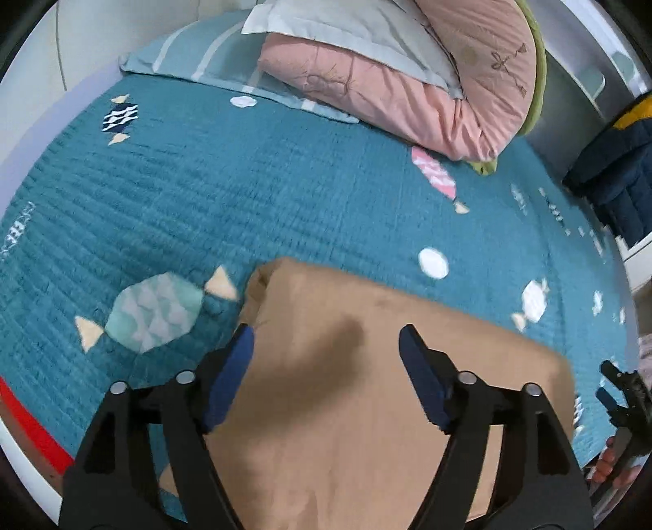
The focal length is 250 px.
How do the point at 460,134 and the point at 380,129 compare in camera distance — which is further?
the point at 380,129

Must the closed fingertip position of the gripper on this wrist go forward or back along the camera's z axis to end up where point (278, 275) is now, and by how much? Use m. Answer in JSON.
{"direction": "forward", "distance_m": 0.047}

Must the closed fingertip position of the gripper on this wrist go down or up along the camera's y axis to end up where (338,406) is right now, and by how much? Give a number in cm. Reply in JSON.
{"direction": "down", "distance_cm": 6.5}

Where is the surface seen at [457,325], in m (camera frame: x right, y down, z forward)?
(0.127, 0.061, 0.214)

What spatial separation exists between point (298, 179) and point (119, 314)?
235 mm

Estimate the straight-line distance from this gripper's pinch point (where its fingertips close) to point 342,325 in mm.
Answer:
52

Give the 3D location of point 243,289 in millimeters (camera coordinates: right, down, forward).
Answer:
(-70, 23, 204)

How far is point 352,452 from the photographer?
143 mm

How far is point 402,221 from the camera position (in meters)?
0.287

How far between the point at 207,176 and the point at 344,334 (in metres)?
0.216

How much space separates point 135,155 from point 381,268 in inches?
12.91

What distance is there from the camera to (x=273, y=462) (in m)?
0.126

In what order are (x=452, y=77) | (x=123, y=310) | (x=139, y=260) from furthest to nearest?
(x=452, y=77), (x=139, y=260), (x=123, y=310)

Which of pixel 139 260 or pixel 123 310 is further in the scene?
pixel 139 260

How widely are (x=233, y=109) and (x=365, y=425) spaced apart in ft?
1.339

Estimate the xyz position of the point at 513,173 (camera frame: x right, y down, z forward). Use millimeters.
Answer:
(481, -229, 481)

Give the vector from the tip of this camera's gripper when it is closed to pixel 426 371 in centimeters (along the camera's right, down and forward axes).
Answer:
(3.9, 0.8, -4.5)

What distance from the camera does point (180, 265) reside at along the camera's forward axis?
196 millimetres

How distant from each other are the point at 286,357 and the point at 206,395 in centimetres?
9.4

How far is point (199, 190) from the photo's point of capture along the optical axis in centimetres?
23.3

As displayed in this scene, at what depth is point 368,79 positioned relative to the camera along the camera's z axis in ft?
0.939

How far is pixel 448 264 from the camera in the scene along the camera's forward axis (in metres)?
0.281

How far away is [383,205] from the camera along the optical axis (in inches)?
11.43

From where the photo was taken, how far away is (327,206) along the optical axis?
26.7cm

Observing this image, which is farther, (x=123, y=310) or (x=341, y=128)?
(x=341, y=128)

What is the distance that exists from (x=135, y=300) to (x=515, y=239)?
548mm

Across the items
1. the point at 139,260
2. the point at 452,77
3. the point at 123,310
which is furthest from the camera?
the point at 452,77
